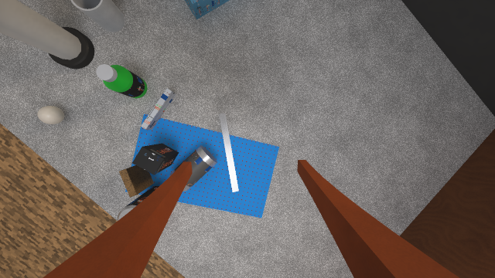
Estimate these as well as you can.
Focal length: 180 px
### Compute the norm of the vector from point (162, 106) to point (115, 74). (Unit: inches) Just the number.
4

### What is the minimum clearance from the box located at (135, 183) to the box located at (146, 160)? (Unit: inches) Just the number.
1

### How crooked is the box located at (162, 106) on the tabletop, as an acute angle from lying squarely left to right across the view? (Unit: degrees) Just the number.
56

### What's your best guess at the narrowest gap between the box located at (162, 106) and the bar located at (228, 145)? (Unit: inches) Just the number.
5

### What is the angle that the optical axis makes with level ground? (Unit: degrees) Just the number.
83

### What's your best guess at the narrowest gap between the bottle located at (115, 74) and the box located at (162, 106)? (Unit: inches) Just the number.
2

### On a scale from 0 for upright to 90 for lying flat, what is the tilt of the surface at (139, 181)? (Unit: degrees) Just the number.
0

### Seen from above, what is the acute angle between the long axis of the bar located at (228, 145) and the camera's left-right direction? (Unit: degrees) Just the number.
80

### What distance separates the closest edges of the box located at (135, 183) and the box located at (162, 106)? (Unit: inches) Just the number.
3

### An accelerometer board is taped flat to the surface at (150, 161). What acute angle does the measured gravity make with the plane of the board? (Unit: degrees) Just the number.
90

